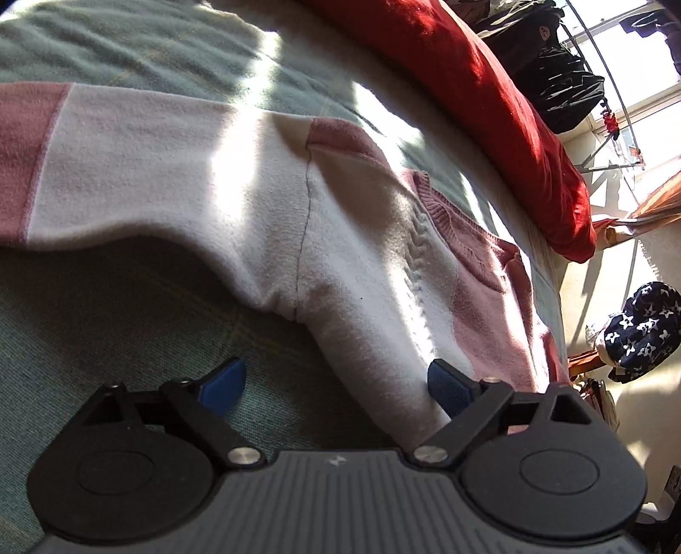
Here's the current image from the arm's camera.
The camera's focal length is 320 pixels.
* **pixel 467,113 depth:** 463 millimeters
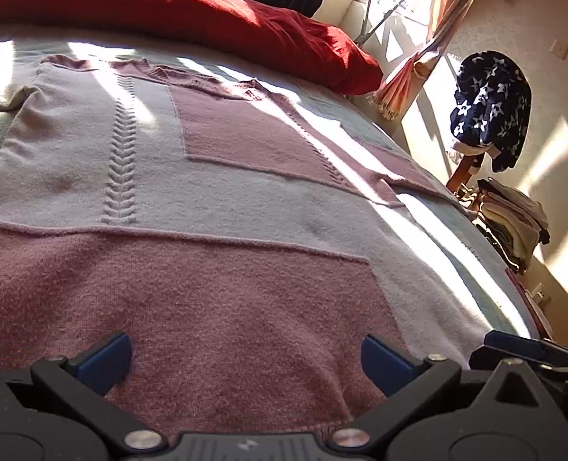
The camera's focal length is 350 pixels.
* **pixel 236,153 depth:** 324 millimeters
